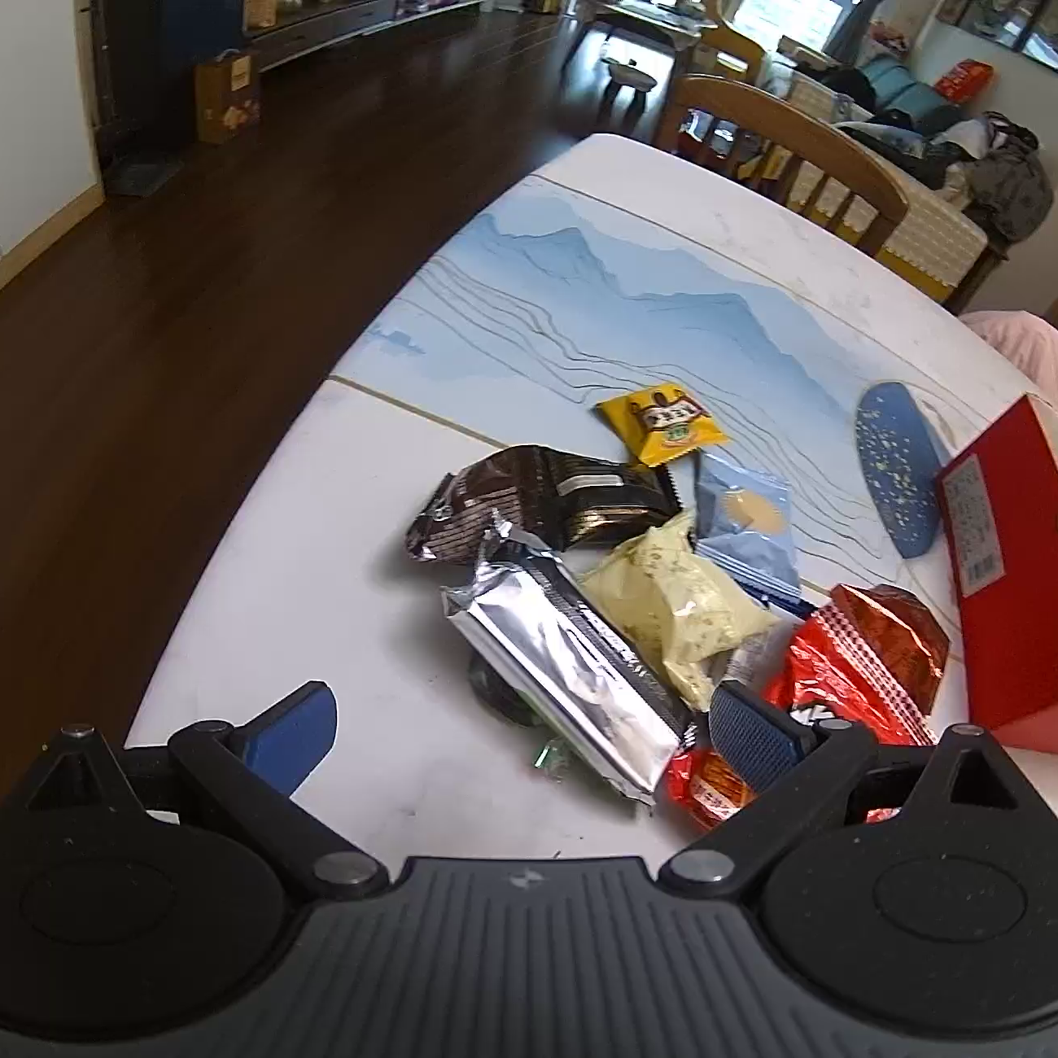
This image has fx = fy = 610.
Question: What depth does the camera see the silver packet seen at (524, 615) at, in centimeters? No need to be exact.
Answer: Somewhere near 22 cm.

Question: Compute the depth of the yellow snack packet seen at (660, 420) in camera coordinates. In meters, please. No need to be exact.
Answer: Estimated at 0.31 m.

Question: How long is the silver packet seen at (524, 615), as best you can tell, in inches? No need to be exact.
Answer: Maybe 4 in.

